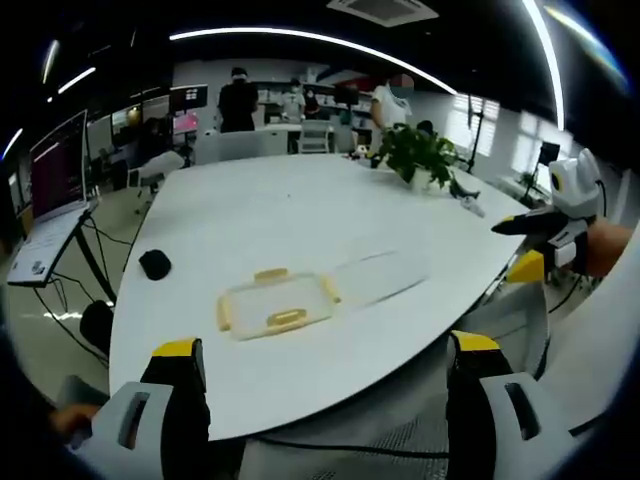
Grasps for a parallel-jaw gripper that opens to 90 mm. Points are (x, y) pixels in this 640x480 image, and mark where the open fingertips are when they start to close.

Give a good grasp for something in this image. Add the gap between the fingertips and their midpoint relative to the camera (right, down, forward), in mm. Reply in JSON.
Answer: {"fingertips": [[259, 330], [314, 318]], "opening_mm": 86, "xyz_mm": [-57, 125, 296]}

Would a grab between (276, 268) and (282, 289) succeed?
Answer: Yes

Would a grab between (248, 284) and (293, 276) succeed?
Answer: Yes

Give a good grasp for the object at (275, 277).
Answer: [[251, 285], [291, 276]]

